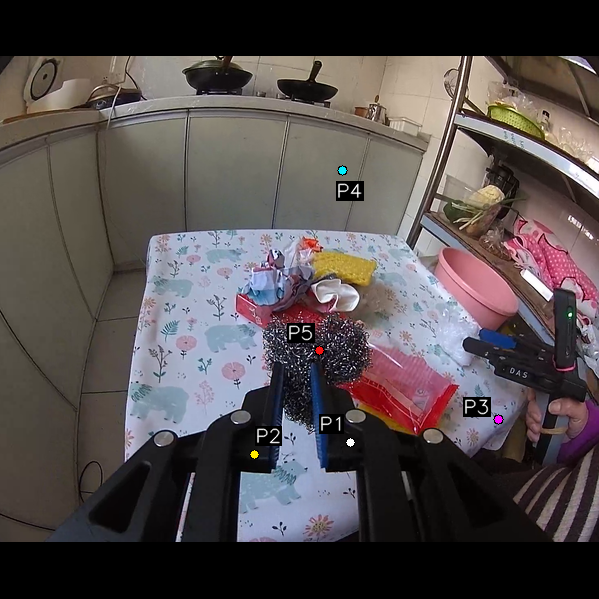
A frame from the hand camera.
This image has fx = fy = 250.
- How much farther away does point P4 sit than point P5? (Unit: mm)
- around 915 mm
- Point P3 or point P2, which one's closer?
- point P2
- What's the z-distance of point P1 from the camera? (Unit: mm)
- around 66 mm
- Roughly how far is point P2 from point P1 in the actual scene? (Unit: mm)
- around 29 mm
